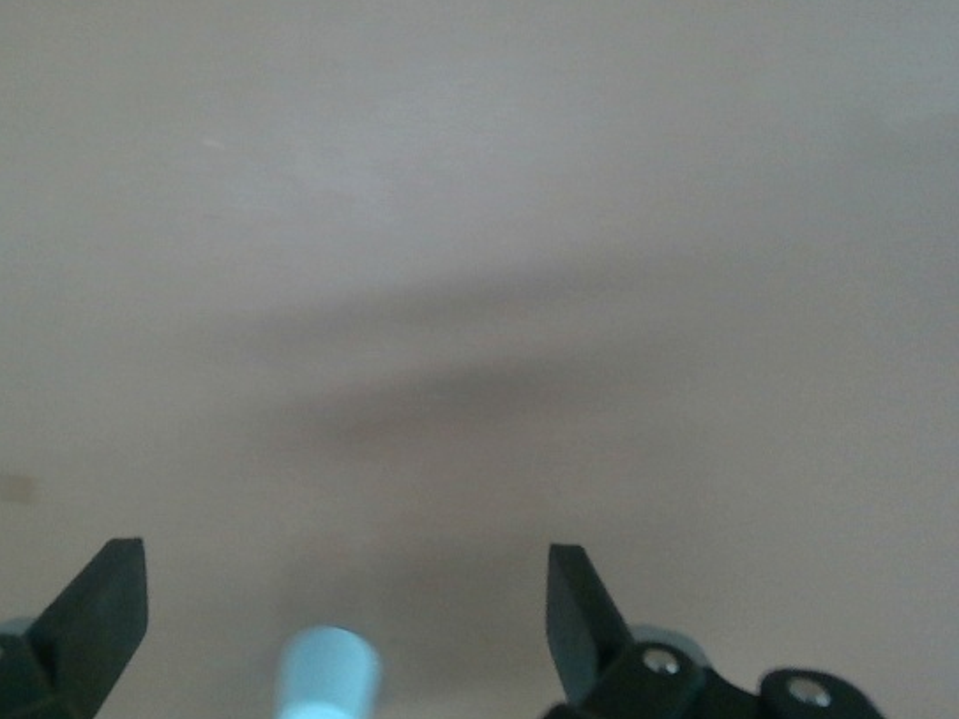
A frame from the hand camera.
Operator: I want to know how far the mint cup at (329, 668) is from the camera.
Robot: 0.533 metres
Operator: need to line the fingers up with the mint cup at (329, 668), which way, left or right?
Robot: Left
